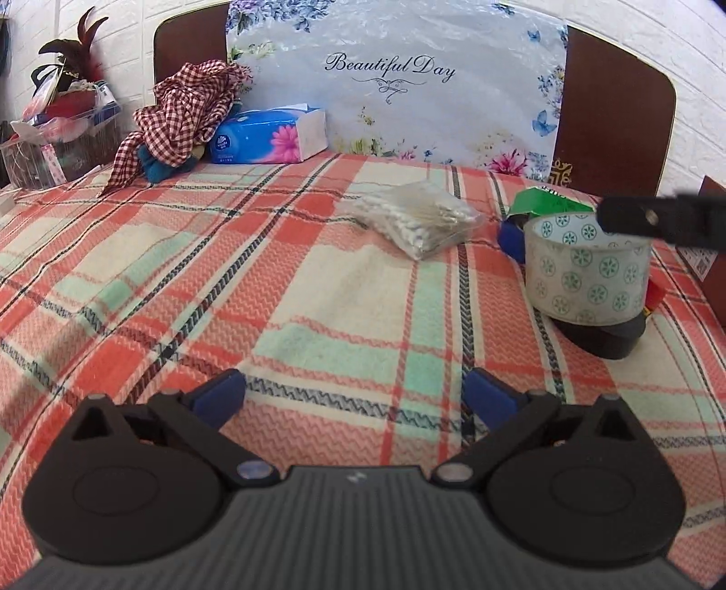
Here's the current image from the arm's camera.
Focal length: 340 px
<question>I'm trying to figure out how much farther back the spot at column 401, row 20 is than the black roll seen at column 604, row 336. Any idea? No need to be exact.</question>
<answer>18 cm</answer>
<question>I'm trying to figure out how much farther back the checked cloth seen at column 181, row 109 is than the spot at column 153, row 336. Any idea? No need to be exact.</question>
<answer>16 cm</answer>
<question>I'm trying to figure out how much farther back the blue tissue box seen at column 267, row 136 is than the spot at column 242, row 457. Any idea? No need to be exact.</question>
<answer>31 cm</answer>
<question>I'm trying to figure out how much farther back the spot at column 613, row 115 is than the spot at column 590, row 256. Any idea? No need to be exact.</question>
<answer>18 cm</answer>
